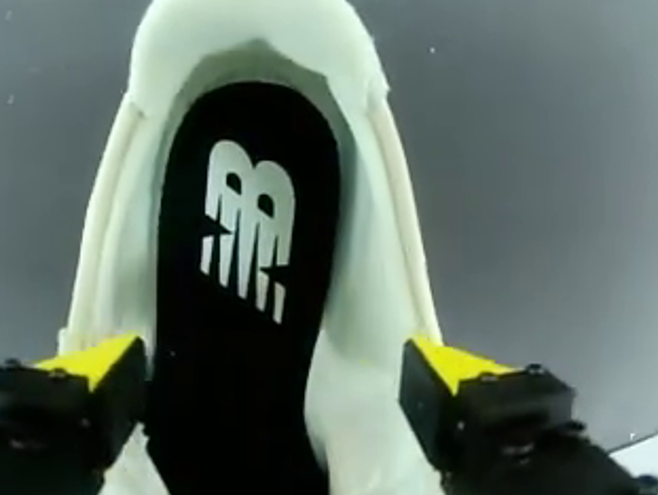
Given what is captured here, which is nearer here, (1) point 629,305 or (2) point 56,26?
(2) point 56,26

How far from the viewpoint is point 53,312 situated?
0.177m

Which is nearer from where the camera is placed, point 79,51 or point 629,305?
point 79,51

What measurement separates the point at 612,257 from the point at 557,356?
2.43 inches

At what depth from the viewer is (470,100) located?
18.9 cm

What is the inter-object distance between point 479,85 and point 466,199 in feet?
0.174

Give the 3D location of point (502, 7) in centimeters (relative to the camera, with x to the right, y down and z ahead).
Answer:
(9.0, -11.3, 18.5)

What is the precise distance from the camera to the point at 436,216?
0.195 meters

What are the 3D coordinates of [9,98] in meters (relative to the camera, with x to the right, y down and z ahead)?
(-0.147, -0.066, 0.159)

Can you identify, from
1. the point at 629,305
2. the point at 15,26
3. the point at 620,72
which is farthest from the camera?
the point at 629,305

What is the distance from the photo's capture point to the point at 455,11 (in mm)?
182

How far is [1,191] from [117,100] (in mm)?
73

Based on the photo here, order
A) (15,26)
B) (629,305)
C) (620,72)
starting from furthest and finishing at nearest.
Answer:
(629,305), (620,72), (15,26)

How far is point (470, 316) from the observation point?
20.4 centimetres

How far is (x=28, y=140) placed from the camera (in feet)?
0.539

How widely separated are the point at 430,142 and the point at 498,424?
0.140 m

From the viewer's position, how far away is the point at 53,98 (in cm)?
16.3

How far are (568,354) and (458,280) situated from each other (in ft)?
0.291

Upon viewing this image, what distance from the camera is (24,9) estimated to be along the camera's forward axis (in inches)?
6.04

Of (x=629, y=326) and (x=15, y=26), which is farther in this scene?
(x=629, y=326)

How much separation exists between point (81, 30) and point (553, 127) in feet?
0.756

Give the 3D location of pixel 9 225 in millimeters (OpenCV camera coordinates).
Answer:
(-147, -6, 168)

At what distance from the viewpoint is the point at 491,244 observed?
20.1 cm
